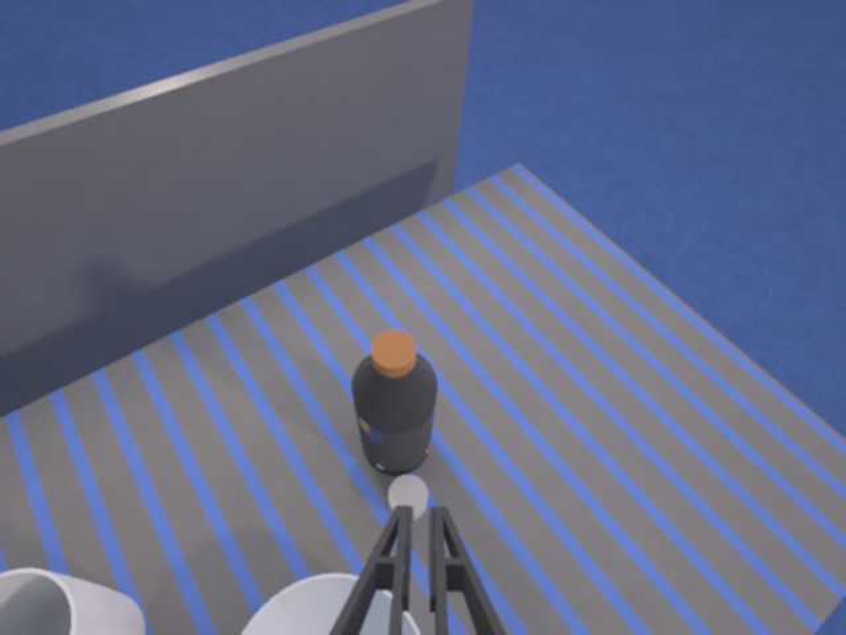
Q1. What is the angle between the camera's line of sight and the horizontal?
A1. Approx. 57 deg

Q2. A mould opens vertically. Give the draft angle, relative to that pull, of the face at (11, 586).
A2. Approx. 0 deg

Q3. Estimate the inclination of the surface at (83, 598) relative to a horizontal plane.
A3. Approx. 90 deg

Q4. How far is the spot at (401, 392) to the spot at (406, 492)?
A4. Approx. 13.2 centimetres

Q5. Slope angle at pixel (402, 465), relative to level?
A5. Approx. 90 deg

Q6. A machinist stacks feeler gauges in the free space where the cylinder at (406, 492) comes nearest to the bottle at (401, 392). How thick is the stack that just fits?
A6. Approx. 0.6 centimetres

